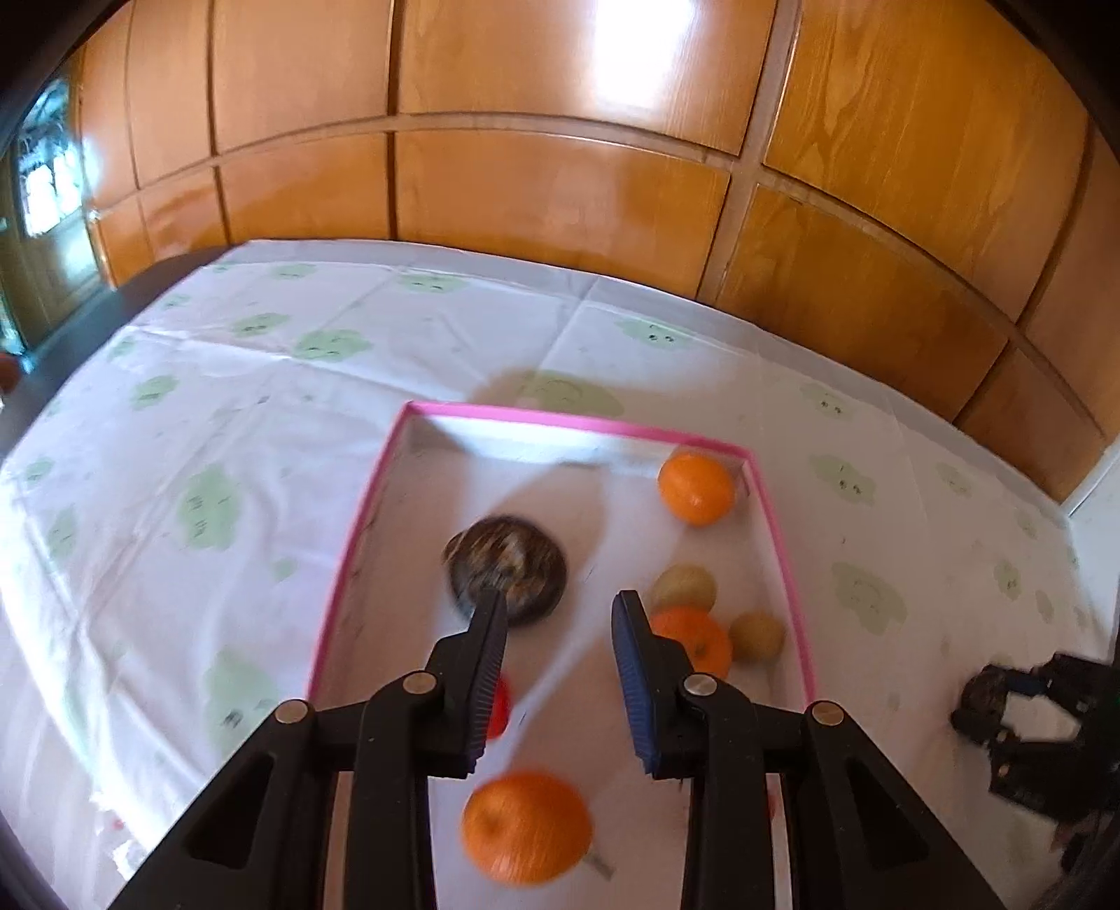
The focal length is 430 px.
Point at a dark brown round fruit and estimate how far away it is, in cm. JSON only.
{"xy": [507, 554], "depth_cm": 15.9}
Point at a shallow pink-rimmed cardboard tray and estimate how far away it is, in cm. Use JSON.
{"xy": [453, 465], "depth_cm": 21.6}
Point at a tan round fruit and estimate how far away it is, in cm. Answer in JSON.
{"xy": [756, 633], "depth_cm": 16.0}
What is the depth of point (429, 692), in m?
0.072
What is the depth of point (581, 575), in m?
0.188
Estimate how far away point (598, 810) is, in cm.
12.5
